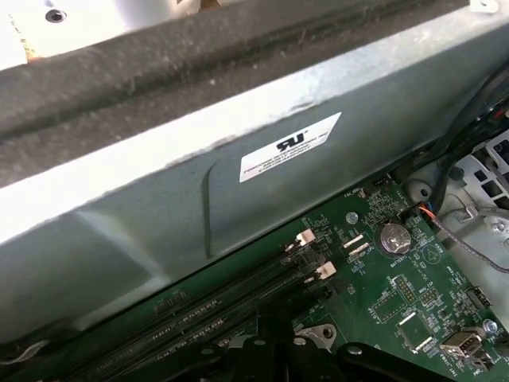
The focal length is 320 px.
Operator: Against the white label as a reference, what is the depth of the coin battery relative to the camera? Answer farther or closer. Return JSON.
Robot: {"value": "farther"}
Operator: Locate the white label first; is the coin battery on its left or right side in the image? Return JSON.
Robot: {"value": "right"}
Operator: Is the coin battery more than 3.7 cm in width? Return JSON.
Robot: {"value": false}
Operator: Determine whether the white label is down or up from the coin battery in the image. Return JSON.
Robot: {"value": "up"}
